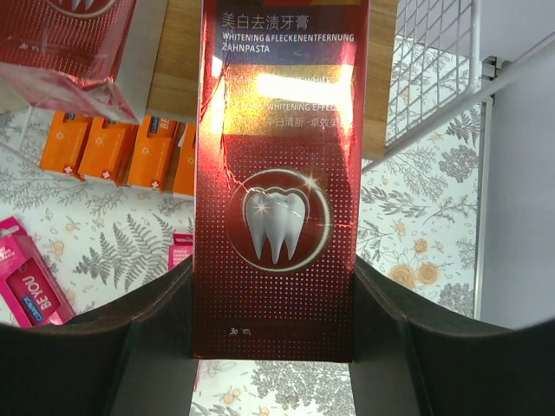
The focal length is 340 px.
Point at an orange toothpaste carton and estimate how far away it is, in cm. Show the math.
Position in the image: (151, 159)
Opposite edges: (135, 149), (171, 157)
Apparent size = sqrt((171 - 135)^2 + (157 - 149)^2) = 37 px
Actual size: about 4.0 cm
Depth = focal length * actual size / apparent size = 340 * 4.0 / 37 = 36.8 cm
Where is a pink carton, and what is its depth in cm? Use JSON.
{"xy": [37, 302], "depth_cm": 35.7}
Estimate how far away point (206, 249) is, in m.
0.113
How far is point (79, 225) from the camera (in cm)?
40.1
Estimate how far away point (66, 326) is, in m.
0.062
